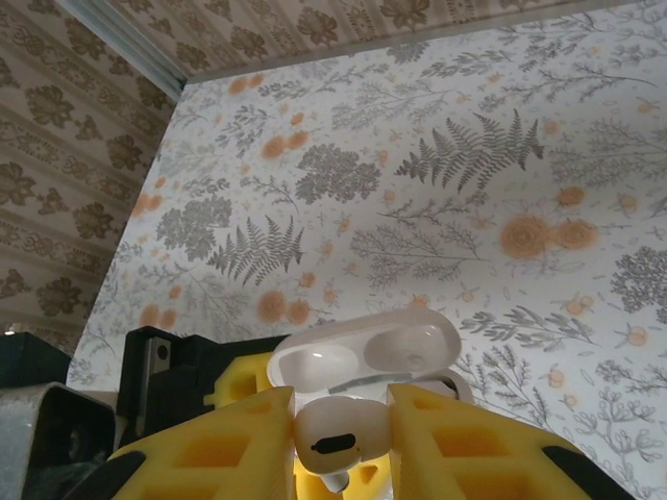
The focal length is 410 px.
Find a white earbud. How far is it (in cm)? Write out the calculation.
Position in the image: (341, 431)
Edges: (303, 465), (377, 402)
Apparent size = √((377 - 303)² + (465 - 402)²) = 97 px
Physical size ≈ 2.0 cm
Distance from the camera = focal length × physical size / apparent size = 410 × 2.0 / 97 = 8.5 cm
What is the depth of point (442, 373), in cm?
12.5
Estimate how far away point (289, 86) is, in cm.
62.9
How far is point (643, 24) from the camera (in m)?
0.406
